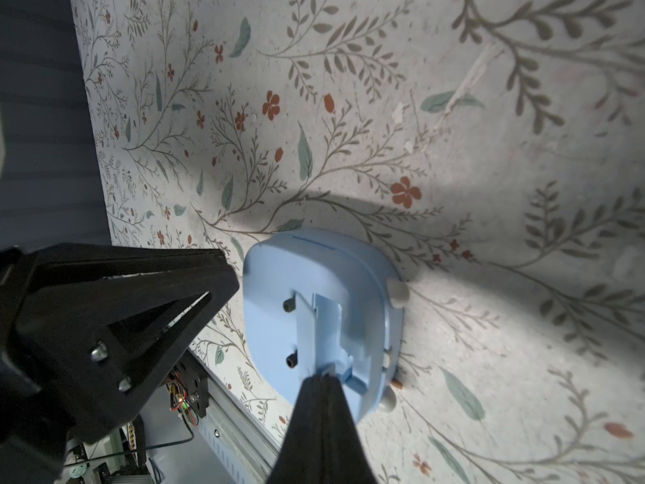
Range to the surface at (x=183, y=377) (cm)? The depth is 36.8 centimeters.
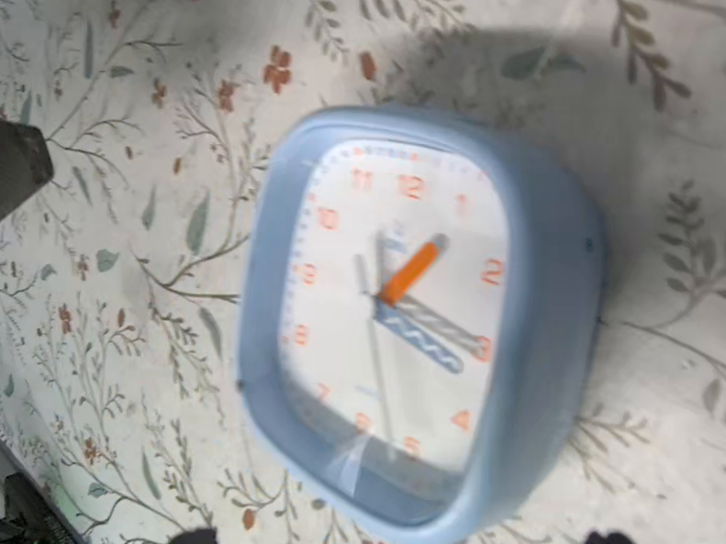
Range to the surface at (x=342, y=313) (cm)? The depth is 18.0 centimeters.
